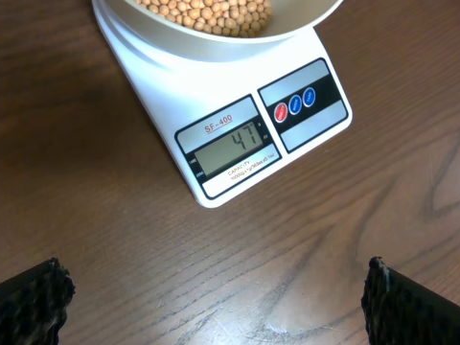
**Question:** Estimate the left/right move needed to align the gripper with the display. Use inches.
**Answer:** 0.7 inches right

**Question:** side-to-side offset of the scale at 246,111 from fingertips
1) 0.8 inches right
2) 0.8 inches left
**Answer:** 1

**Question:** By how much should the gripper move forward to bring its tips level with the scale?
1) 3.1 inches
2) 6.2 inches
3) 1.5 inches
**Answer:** 2

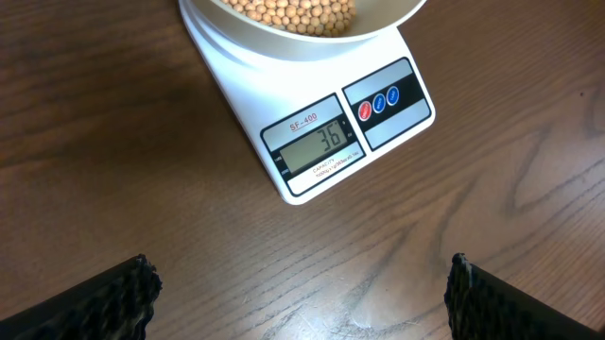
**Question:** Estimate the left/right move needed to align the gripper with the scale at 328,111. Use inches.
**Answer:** 0.7 inches right

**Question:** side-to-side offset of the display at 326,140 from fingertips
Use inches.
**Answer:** 0.7 inches right

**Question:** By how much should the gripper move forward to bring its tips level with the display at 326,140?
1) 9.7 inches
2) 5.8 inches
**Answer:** 2

